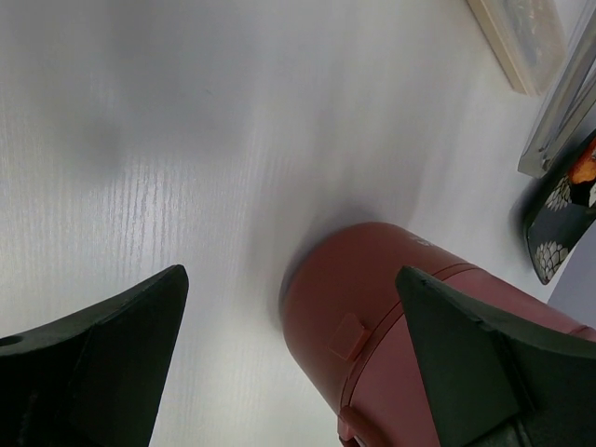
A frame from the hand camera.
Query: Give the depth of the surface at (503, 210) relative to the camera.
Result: 43.3 centimetres
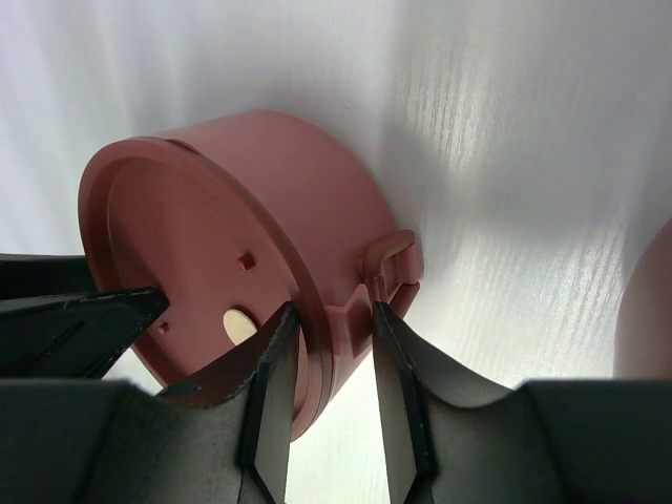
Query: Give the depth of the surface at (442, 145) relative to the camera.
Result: 15.7 centimetres
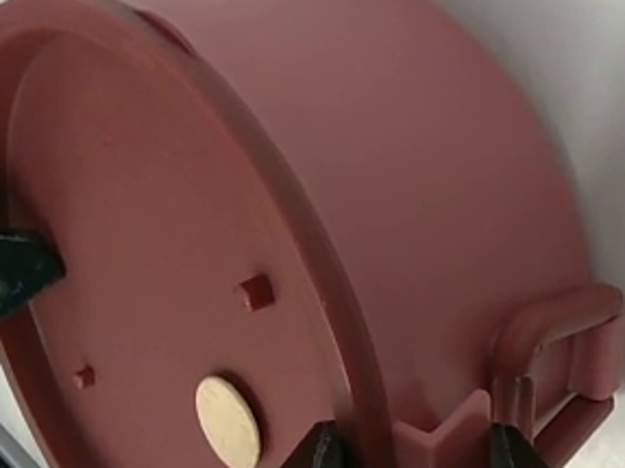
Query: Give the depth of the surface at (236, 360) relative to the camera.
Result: 16.6 centimetres
